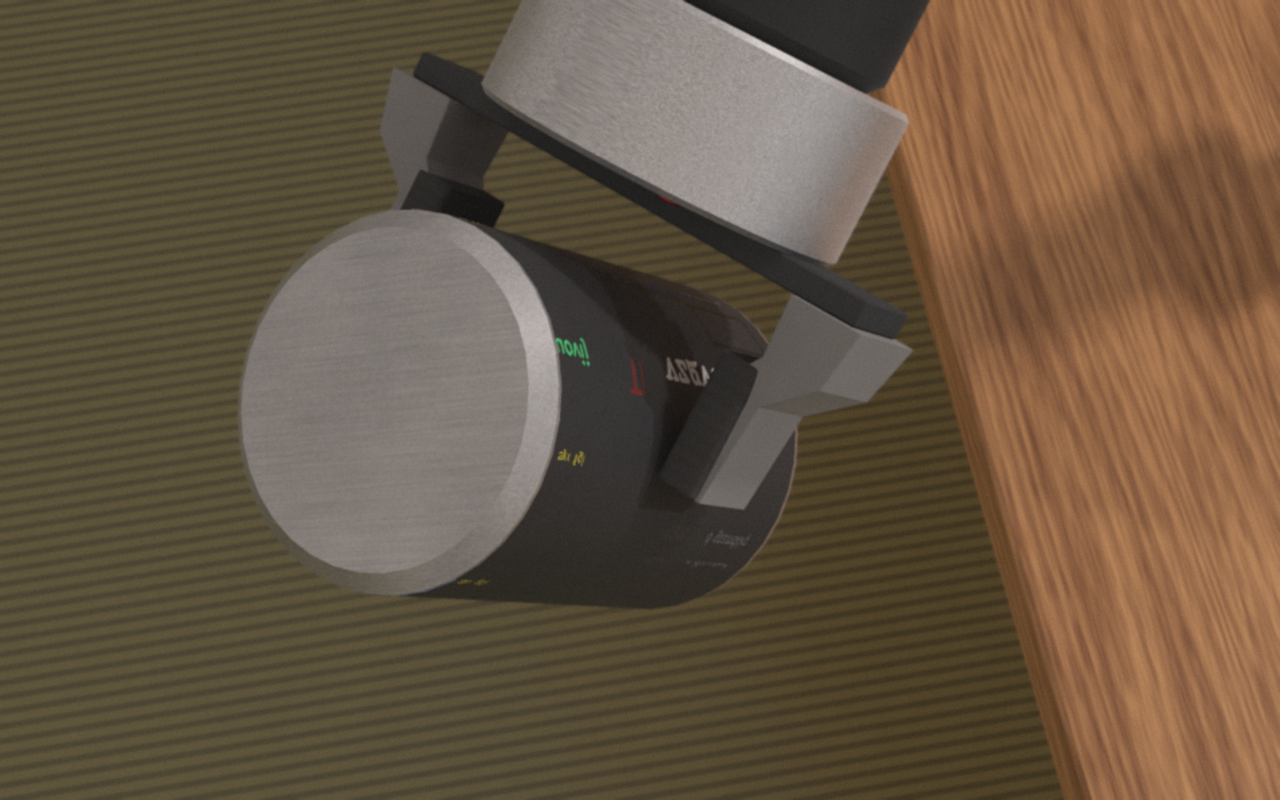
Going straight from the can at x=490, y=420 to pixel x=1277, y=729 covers 0.5 m.
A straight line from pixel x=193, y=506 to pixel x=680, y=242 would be 0.4 m long.
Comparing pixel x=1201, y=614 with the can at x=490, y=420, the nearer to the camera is the can at x=490, y=420.
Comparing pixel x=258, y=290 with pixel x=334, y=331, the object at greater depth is pixel x=258, y=290.
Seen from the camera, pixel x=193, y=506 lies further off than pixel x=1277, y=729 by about 0.8 m.
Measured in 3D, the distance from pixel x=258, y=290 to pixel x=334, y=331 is 1.3 m.
